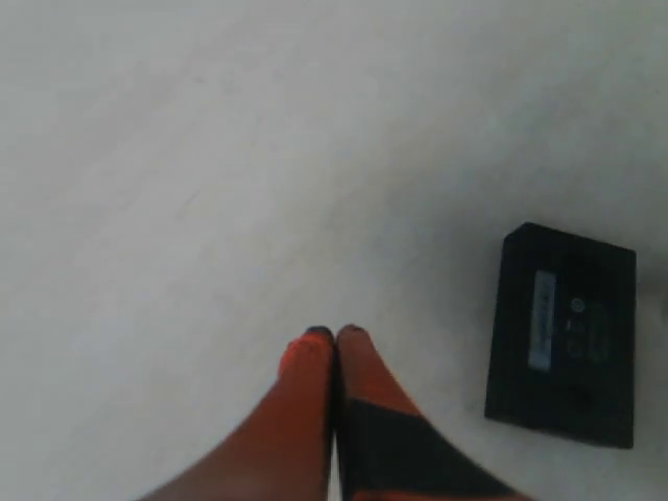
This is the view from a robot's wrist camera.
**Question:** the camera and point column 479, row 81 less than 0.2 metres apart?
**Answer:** No.

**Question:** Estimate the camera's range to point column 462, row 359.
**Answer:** 22.0 centimetres.

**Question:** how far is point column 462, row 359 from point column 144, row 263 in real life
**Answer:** 14.0 centimetres.

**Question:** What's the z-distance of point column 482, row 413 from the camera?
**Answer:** 21.3 centimetres.

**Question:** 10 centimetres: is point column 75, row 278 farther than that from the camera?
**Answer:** Yes.

